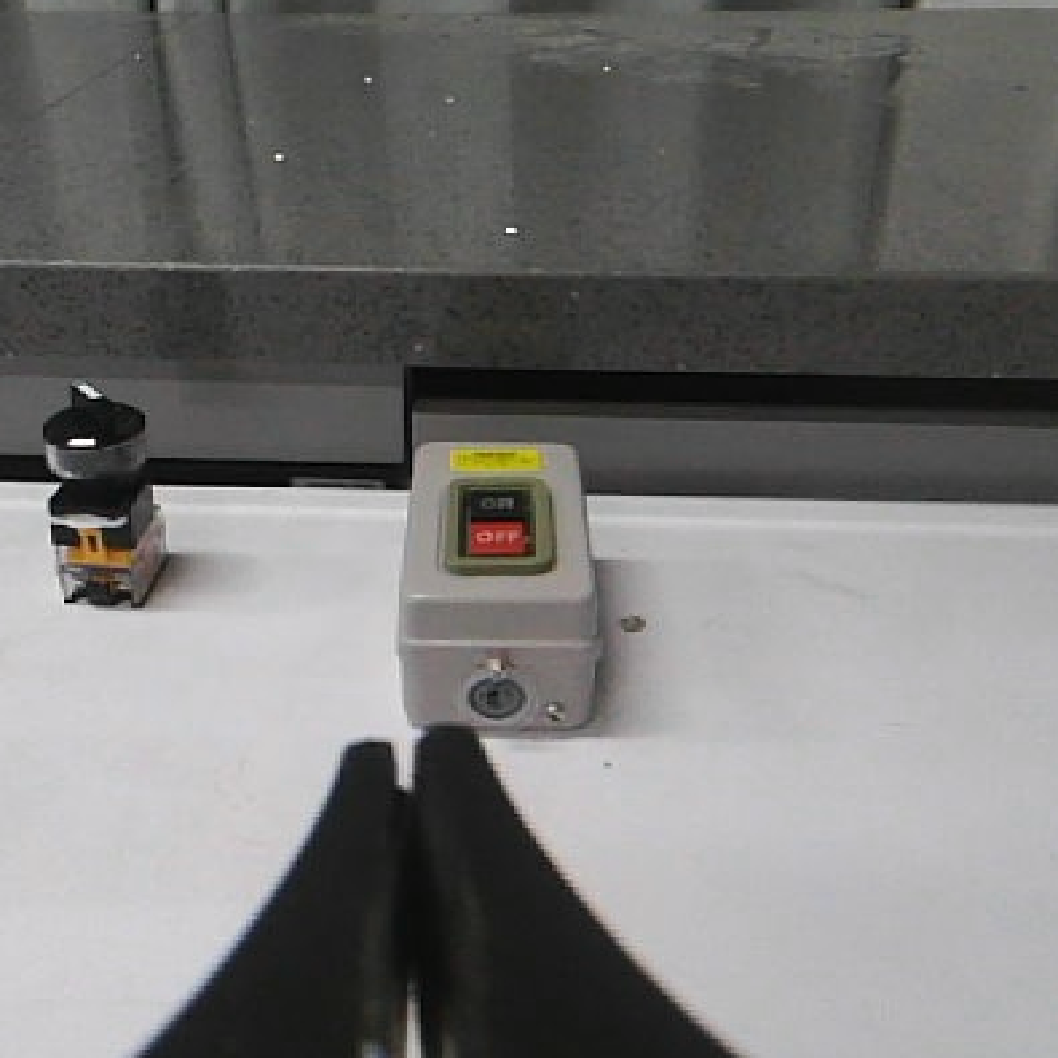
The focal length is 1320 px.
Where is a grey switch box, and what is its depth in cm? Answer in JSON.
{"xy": [499, 646], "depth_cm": 38.4}
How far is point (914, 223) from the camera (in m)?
0.530
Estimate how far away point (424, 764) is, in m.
0.105
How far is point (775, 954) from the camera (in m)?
0.327
